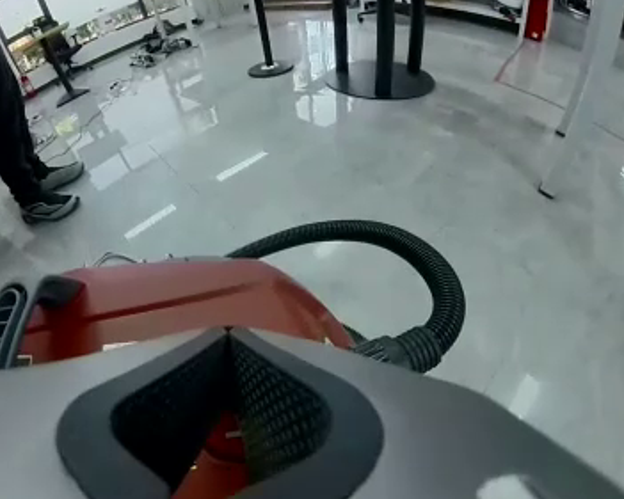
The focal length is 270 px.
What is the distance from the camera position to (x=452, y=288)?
29.4 cm

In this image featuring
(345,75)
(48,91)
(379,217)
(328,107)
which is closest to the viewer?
(379,217)

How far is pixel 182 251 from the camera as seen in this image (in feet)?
2.080

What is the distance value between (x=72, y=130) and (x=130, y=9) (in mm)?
3800

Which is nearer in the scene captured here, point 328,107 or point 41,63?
point 328,107

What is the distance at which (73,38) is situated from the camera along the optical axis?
216.6 centimetres

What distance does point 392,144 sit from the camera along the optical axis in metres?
0.849

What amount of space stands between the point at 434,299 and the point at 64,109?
2.808m

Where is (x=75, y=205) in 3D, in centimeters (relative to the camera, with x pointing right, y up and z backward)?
(-86.9, 14.1, -74.2)

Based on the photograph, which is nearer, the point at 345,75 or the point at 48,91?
the point at 345,75

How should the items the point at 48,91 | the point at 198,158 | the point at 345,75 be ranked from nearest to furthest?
the point at 198,158
the point at 345,75
the point at 48,91

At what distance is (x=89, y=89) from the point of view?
169.7 centimetres

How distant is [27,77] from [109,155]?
3934 millimetres

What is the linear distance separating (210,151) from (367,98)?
69.2 centimetres

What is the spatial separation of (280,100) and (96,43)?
425.3 centimetres

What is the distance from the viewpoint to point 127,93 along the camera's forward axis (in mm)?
1455

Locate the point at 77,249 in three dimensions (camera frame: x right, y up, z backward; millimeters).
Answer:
(-713, -26, -632)

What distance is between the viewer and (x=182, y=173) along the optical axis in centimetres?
82.1

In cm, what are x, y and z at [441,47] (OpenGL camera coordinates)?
(95.9, 128.7, -151.3)

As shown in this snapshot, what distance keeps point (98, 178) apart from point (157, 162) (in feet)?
0.917

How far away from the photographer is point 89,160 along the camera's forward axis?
92.7 centimetres

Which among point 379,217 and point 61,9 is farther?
point 61,9

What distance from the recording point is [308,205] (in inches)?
27.82
